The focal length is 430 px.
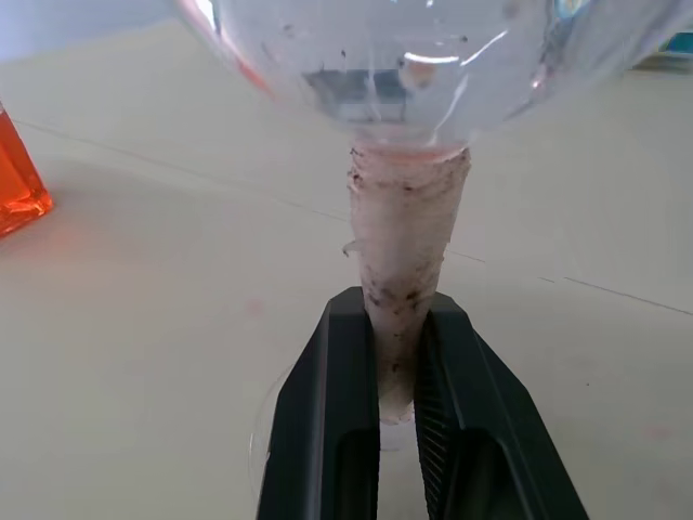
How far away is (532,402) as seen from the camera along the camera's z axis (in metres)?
0.064

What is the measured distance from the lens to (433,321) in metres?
0.076

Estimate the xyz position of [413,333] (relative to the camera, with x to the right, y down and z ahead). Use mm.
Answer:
(13, 13, 74)

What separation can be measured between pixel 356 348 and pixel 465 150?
35 millimetres

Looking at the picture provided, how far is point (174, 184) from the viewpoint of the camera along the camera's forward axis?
23.9 cm

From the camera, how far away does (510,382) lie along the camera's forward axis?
0.217 ft

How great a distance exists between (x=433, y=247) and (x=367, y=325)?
19mm

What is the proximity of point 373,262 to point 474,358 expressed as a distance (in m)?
0.023

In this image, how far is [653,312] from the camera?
143 millimetres

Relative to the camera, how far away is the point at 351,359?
0.067 m

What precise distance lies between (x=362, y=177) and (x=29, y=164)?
0.221m

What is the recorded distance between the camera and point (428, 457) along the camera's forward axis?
71 mm

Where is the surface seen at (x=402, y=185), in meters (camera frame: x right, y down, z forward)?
(0.008, -0.010, 0.057)

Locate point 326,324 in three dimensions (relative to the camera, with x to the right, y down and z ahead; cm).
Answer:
(-0.2, 1.1, 7.4)

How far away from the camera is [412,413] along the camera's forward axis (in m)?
0.088

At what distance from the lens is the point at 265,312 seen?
154mm
